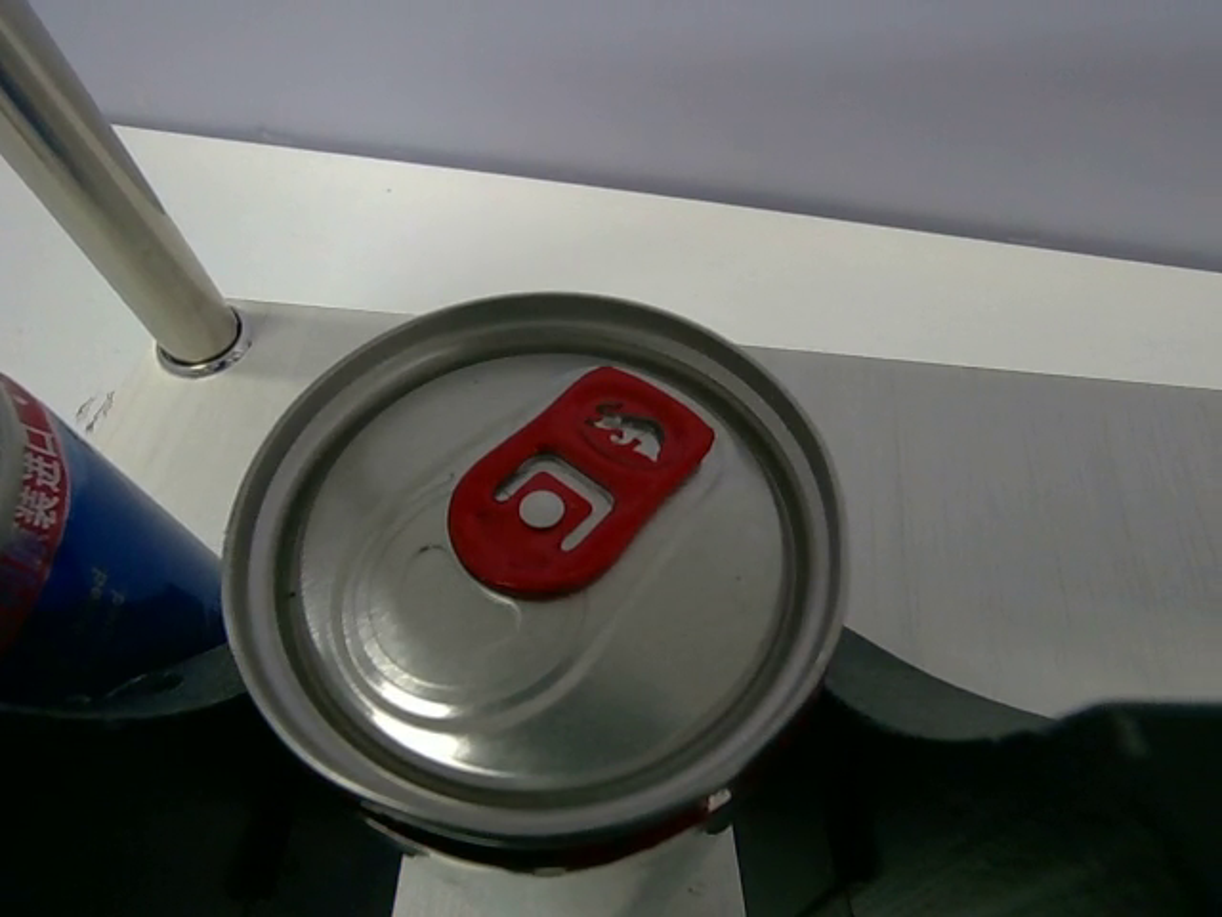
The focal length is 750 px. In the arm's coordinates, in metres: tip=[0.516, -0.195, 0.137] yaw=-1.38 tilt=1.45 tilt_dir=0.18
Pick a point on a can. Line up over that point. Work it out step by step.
Can: at (537, 583)
Where the gripper would land: (578, 552)
Gap right in the image ~ -0.003 m
Gap up in the image ~ -0.033 m
Image right, in the arm's axes = (cos(yaw), sin(yaw)) = (cos(-1.38), sin(-1.38)) = (0.190, -0.982)
Image up, in the arm's axes = (-sin(yaw), cos(yaw)) = (0.982, 0.190)
Move = gap right * image right + gap up * image up = -0.003 * (0.190, -0.982) + (-0.033) * (0.982, 0.190) = (-0.033, -0.003) m
New position = tip + move = (0.516, -0.195) + (-0.033, -0.003) = (0.483, -0.198) m
Distance to move = sqrt((-0.033)**2 + (-0.003)**2) = 0.033 m
Lined up to begin with (within 0.02 m)? 0.033 >= 0.02, so no
